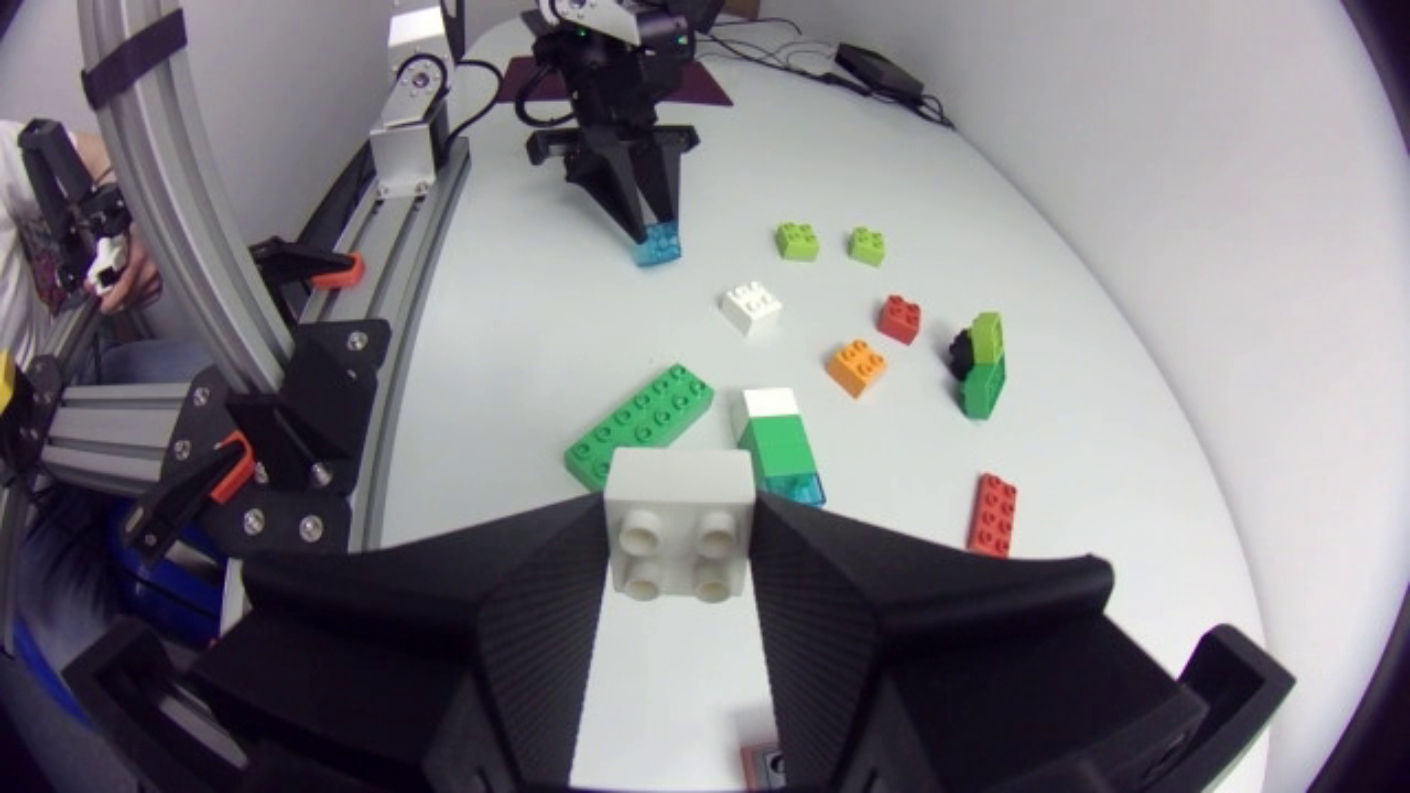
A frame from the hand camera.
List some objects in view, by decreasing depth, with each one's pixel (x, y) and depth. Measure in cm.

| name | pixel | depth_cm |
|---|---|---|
| green lego brick | [866, 245] | 44.4 |
| green lego brick | [794, 241] | 42.5 |
| red lego brick | [899, 318] | 38.2 |
| green lego brick | [988, 344] | 34.0 |
| orange lego brick | [855, 366] | 33.9 |
| green lego brick | [981, 388] | 33.1 |
| green lego brick | [675, 399] | 29.3 |
| red lego brick | [992, 520] | 27.9 |
| green lego brick | [778, 446] | 27.3 |

